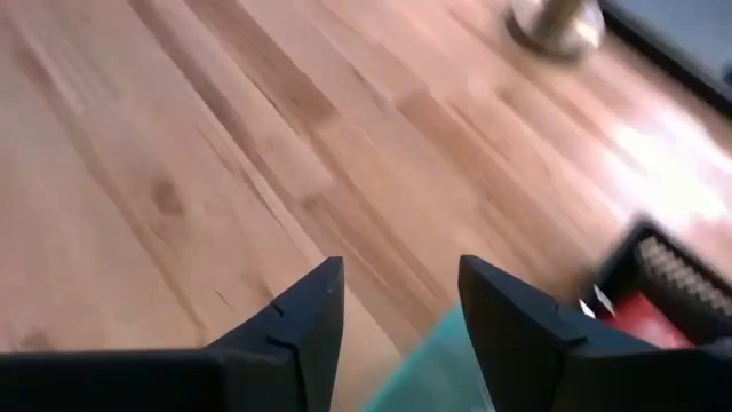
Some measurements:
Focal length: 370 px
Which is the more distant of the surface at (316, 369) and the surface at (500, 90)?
The surface at (500, 90).
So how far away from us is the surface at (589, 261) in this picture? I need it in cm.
The depth is 29.3 centimeters.
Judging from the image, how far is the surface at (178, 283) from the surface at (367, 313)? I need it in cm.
They're about 12.9 centimeters apart.
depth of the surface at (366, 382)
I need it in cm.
Maybe 23.6 centimeters.
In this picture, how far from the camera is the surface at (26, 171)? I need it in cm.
26.9 centimeters, roughly.
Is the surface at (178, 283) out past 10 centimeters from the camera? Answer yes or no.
yes
